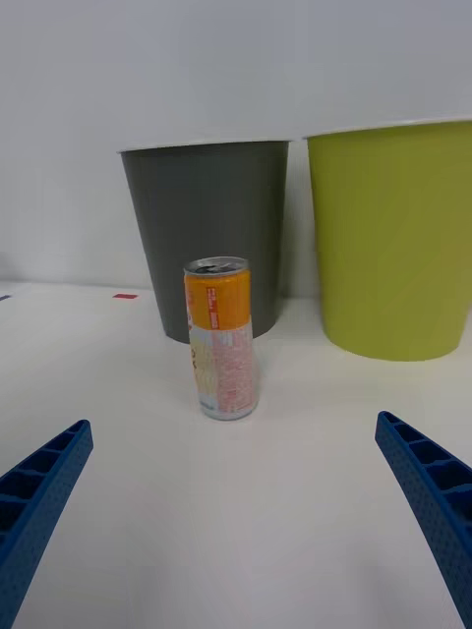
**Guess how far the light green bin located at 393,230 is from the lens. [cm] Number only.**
35.6

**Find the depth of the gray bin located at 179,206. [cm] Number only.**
40.3

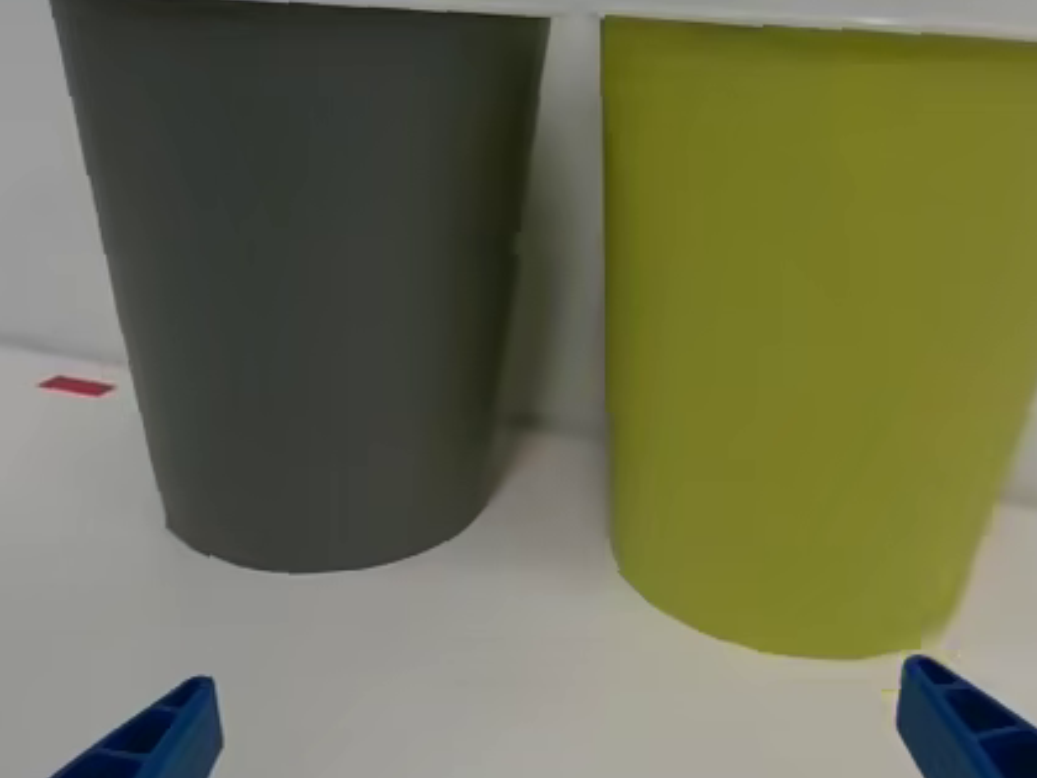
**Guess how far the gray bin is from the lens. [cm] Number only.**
35.9

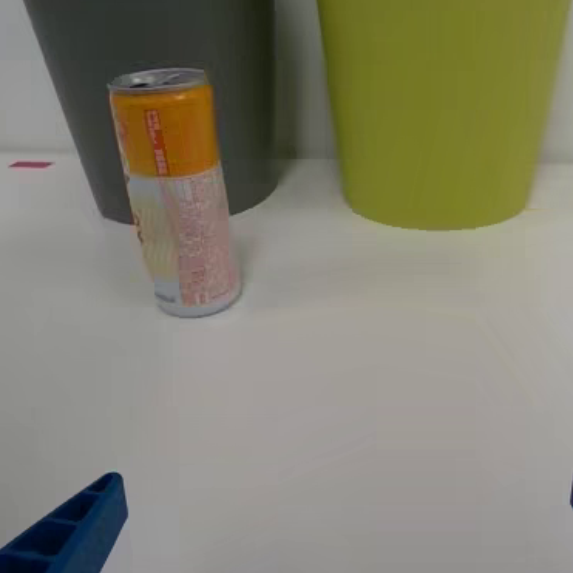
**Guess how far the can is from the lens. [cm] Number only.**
30.6

